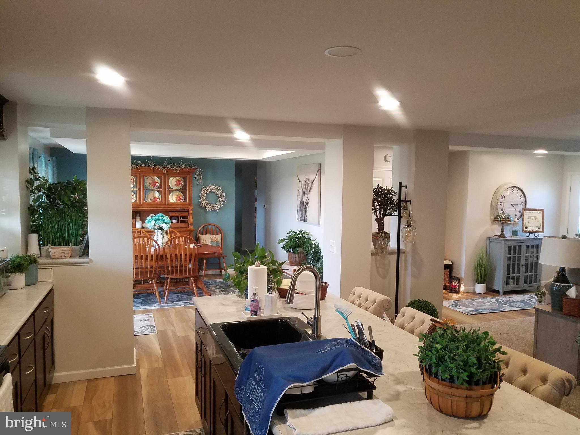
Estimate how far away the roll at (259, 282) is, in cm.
309.6
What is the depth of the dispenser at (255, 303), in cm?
283.6
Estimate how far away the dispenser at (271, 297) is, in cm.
291.4
